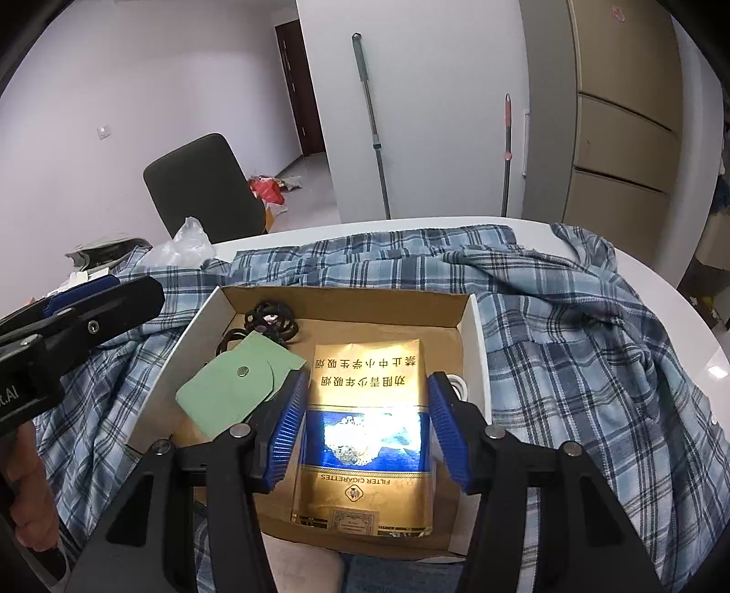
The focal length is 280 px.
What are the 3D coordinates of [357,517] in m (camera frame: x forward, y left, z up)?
(0.081, 0.002, -0.078)

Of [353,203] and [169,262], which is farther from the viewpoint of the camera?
[353,203]

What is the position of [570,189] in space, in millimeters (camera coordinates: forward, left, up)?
(658, -662, 368)

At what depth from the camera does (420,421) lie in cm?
10.0

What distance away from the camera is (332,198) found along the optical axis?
2362 mm

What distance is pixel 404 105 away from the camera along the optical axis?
0.96m

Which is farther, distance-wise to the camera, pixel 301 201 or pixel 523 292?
pixel 301 201

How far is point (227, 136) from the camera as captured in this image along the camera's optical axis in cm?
206.8

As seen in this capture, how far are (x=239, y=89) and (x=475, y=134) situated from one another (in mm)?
2529

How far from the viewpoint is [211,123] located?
5.945 feet

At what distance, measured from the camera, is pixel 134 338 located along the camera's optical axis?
25.1cm

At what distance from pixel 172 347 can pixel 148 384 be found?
0.178 ft

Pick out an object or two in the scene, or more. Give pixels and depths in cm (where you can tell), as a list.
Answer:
- pouch [237, 388]: 18.6 cm
- hair ties [269, 319]
- box [338, 301]: 23.8 cm

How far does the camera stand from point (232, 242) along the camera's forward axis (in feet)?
1.38

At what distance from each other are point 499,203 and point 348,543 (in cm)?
141.0

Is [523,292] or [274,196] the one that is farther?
[274,196]

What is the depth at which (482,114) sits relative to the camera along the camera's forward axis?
0.92 metres

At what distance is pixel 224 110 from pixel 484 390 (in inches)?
115.69
